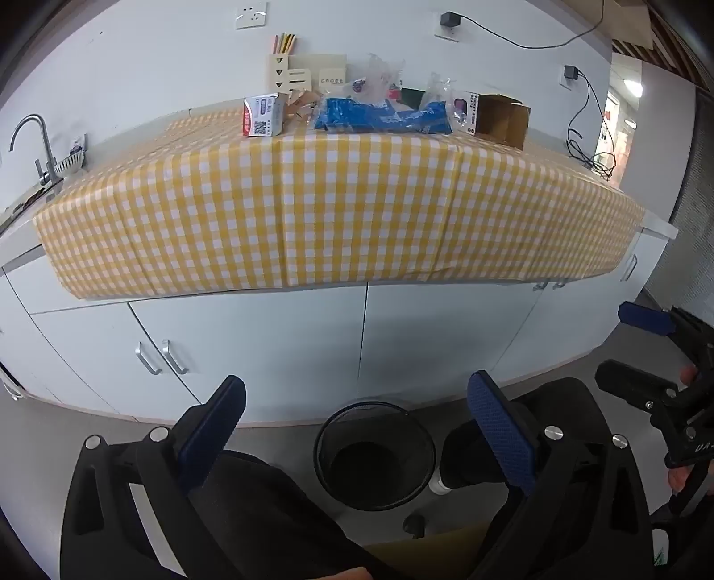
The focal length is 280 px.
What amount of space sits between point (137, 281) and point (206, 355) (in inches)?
8.59

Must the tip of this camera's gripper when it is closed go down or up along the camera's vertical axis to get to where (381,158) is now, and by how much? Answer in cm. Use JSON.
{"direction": "up", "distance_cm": 17.4}

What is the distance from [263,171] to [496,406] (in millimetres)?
266

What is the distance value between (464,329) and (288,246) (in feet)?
1.326

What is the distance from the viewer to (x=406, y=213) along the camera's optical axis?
30.2 centimetres

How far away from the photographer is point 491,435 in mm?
83

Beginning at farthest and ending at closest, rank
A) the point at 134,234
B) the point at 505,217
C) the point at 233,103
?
1. the point at 233,103
2. the point at 505,217
3. the point at 134,234

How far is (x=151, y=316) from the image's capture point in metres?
0.370

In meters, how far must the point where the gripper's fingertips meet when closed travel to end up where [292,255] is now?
0.217

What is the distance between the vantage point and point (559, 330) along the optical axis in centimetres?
67.4

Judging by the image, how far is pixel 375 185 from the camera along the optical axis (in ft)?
0.890

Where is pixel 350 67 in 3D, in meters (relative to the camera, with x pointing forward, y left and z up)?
(0.593, 0.019, 0.666)

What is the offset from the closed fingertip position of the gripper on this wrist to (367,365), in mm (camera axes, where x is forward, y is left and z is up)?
(437, -22, -111)

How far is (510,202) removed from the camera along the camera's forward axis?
1.023 ft

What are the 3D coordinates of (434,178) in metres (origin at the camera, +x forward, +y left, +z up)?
(0.275, -0.086, 0.130)

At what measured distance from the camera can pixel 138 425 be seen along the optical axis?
67.1 centimetres

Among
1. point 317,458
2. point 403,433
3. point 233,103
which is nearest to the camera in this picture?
point 317,458

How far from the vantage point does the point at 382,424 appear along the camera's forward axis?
2.617 ft

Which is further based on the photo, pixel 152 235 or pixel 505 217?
pixel 505 217

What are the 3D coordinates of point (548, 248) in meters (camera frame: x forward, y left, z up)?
(0.382, -0.325, 0.081)

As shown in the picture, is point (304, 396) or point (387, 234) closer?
point (387, 234)

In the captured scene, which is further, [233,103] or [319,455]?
[233,103]

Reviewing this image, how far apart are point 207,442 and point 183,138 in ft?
1.458

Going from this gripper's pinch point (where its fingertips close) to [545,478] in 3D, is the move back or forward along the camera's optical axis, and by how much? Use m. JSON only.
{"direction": "back", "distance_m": 0.085}

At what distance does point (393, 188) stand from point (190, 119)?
722 millimetres

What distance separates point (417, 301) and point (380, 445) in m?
0.534

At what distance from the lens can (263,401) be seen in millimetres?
615
